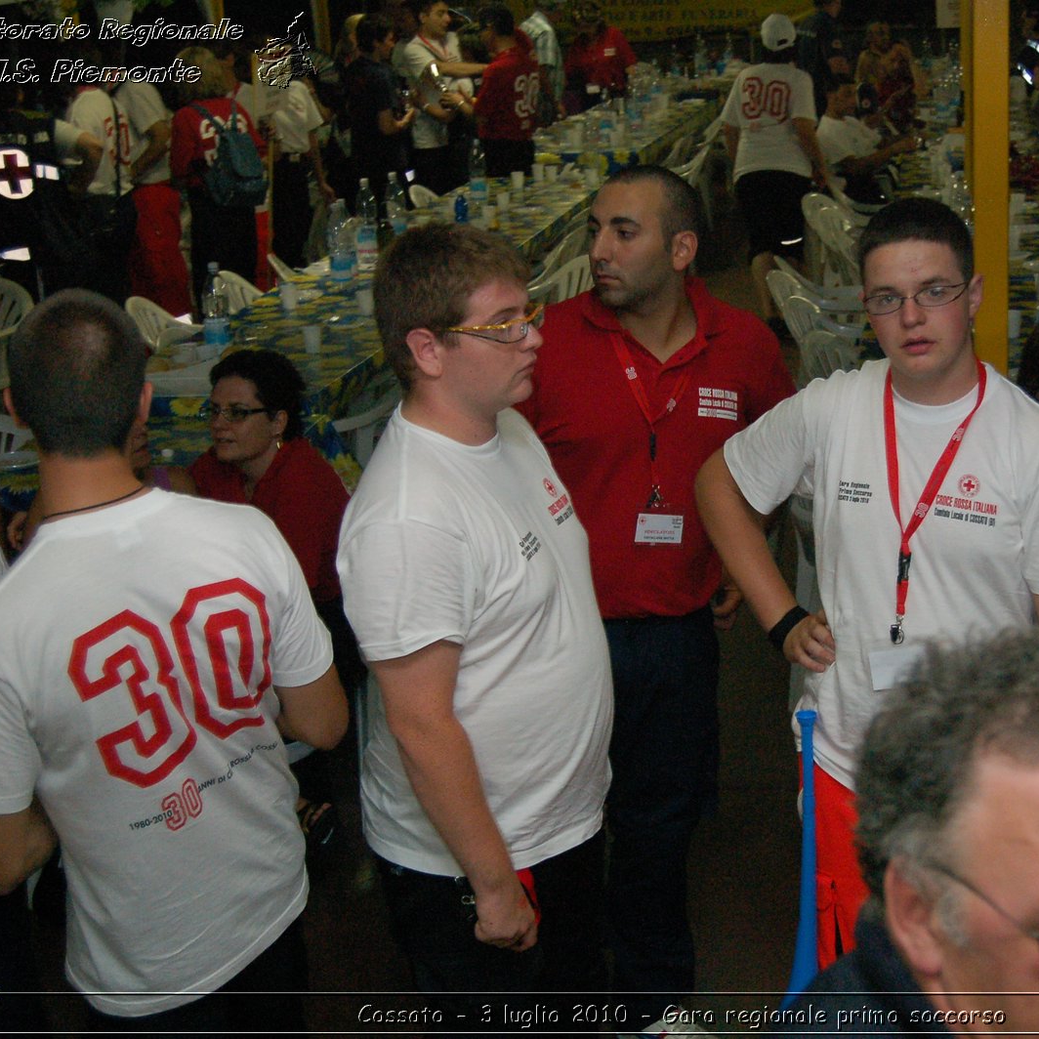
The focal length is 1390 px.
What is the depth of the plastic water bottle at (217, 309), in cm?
553.5
